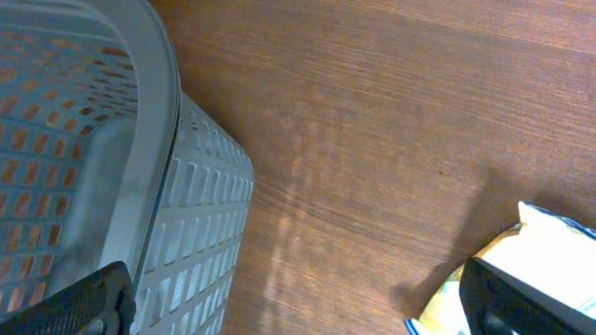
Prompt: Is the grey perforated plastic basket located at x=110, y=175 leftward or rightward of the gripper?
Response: Left

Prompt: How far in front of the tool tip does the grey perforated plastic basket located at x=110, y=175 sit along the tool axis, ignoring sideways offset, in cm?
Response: Around 30.9 centimeters

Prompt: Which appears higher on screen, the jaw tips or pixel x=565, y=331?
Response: The jaw tips

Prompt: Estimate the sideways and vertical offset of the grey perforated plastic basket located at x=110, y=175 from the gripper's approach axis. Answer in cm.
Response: Left by 24.6 centimeters / down by 13.6 centimeters

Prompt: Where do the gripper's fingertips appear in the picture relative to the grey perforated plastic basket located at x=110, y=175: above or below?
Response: Below

